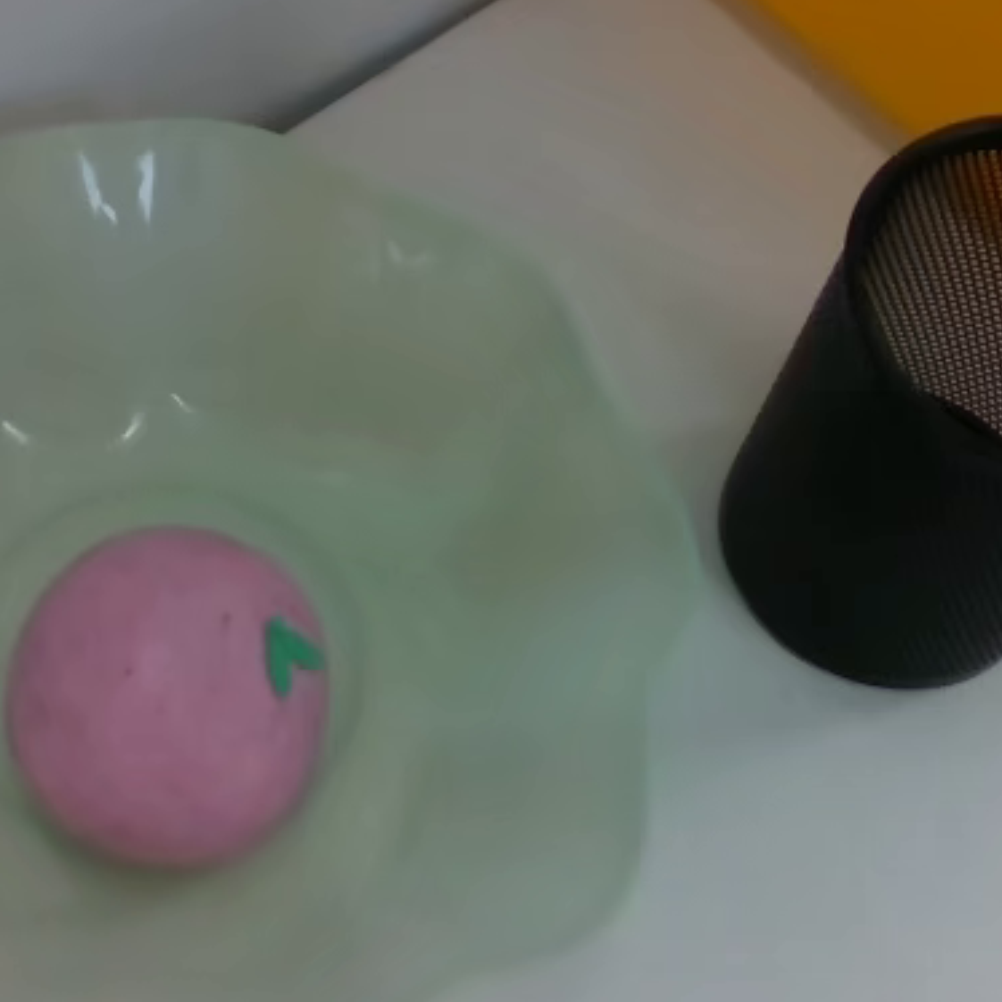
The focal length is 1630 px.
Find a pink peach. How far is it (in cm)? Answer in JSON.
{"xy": [167, 692], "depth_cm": 30.5}
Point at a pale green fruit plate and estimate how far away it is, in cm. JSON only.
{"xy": [496, 435], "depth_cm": 37.0}
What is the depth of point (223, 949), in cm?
33.8
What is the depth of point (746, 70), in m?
0.46
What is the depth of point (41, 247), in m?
0.37
